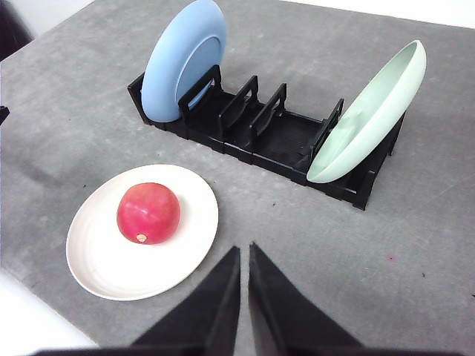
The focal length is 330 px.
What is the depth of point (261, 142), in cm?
53.5
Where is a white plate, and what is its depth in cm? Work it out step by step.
Position in the image: (113, 267)
Opposite edges: (86, 288), (198, 176)
Size in the image = √((198 − 86)² + (288 − 176)²) = 158 px
Real size ≈ 20.1 cm
Distance = focal length × real size / size in the image = 330 × 20.1 / 158 = 42.0 cm
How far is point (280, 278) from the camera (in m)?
0.097
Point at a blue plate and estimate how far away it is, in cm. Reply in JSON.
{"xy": [188, 48], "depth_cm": 45.5}
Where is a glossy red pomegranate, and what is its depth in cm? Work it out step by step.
Position in the image: (149, 207)
Opposite edges: (117, 213), (179, 213)
Size in the image = 179 − 117 = 62 px
Real size ≈ 7.6 cm
Distance = focal length × real size / size in the image = 330 × 7.6 / 62 = 40.5 cm
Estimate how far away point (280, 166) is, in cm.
48.6
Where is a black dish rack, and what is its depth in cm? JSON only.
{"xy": [271, 137], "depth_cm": 54.1}
